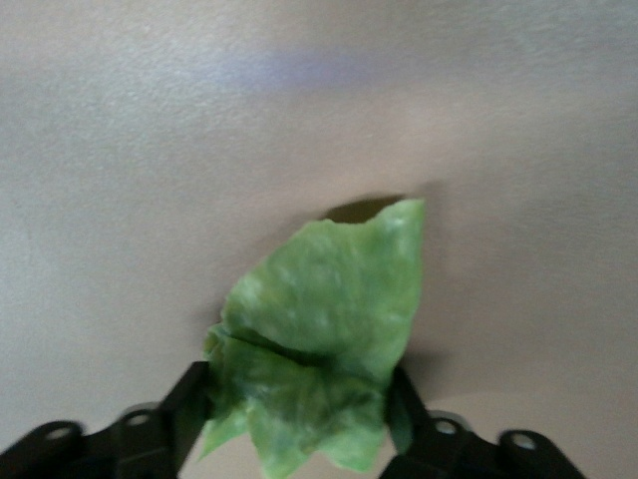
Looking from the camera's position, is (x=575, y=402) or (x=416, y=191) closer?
(x=416, y=191)

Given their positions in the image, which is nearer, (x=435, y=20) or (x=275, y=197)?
(x=435, y=20)

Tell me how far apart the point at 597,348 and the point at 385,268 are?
0.083m

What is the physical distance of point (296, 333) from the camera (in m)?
0.121

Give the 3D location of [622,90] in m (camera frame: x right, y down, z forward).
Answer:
(0.073, -0.037, 0.094)

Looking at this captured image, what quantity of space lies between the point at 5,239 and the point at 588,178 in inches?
7.51

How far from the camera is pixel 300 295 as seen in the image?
0.375 ft

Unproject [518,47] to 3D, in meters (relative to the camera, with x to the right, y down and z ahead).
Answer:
(0.047, -0.047, 0.092)

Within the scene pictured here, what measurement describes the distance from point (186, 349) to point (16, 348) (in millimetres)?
79

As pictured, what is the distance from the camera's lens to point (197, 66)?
103 millimetres

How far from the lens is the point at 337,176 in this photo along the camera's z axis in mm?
113

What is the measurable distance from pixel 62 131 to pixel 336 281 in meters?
0.095

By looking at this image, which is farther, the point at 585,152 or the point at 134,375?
the point at 134,375

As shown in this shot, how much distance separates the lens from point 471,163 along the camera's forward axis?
0.348 feet

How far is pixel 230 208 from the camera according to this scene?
122 mm

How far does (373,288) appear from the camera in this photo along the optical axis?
109mm

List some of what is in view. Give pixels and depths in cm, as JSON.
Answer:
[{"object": "green lettuce", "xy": [323, 318], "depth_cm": 11.7}]

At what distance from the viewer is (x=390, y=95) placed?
10.1cm
